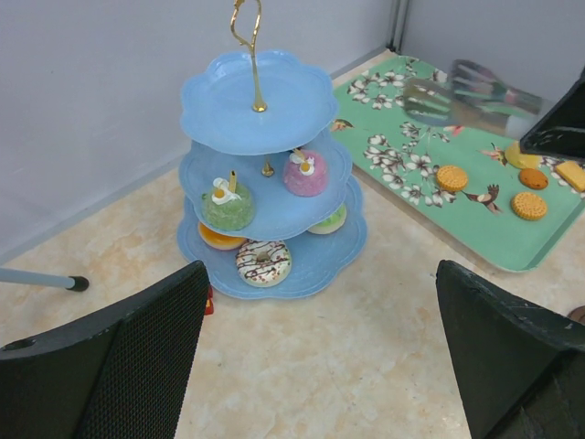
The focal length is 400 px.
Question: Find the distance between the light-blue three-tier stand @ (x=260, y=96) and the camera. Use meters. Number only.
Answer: 0.393

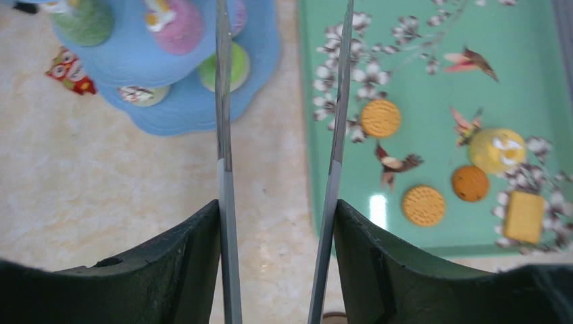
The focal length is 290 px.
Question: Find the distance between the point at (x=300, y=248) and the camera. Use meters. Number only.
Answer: 0.364

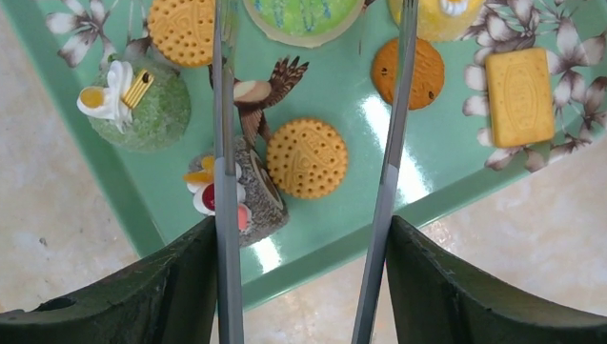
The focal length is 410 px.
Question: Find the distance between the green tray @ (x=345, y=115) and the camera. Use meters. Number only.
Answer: 0.250

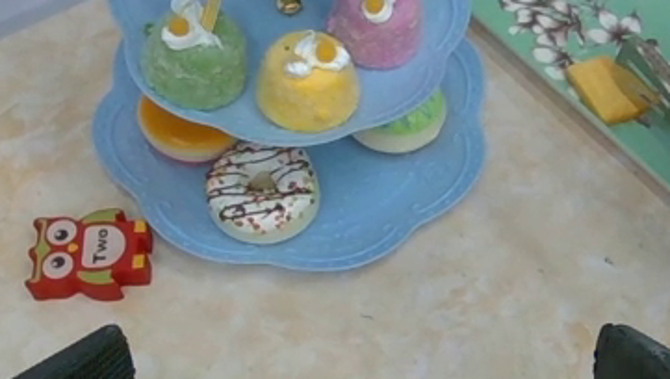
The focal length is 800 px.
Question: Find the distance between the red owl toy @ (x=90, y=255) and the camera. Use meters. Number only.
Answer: 0.478

